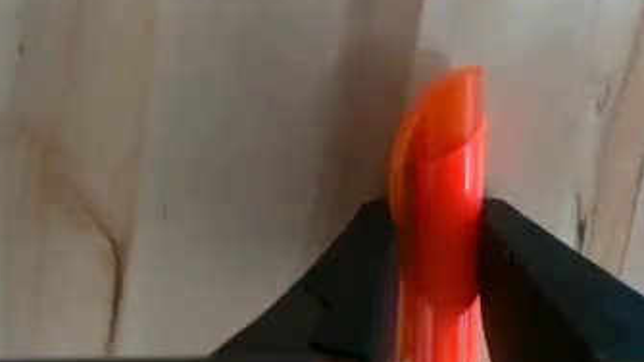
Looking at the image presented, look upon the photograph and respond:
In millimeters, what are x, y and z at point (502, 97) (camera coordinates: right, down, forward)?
(29, -14, 98)

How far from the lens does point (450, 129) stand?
3.69 inches

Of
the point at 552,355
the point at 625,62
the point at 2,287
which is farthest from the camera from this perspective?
the point at 2,287

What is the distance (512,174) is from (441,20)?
2.8cm

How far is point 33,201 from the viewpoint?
0.110 metres

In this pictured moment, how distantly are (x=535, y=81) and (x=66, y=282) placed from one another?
0.086 m

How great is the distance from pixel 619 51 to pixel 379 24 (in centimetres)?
3.9

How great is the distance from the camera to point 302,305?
70 millimetres

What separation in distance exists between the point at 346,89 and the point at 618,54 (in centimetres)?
4.4

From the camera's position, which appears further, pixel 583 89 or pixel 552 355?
pixel 583 89

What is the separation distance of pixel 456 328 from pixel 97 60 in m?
0.072

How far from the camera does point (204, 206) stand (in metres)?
0.107

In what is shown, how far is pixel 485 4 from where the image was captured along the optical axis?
0.094 metres

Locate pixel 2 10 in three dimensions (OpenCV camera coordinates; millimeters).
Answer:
(-51, -27, 102)

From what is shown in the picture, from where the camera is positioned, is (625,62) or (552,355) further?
(625,62)

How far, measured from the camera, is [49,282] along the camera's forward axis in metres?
0.114

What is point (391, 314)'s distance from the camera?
0.285 ft

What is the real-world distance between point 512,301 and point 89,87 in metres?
0.073

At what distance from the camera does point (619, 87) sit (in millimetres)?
96

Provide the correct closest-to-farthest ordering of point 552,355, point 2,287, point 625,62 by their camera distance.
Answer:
1. point 552,355
2. point 625,62
3. point 2,287

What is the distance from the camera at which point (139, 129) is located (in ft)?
0.344

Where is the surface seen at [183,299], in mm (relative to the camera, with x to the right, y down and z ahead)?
(-23, 20, 112)
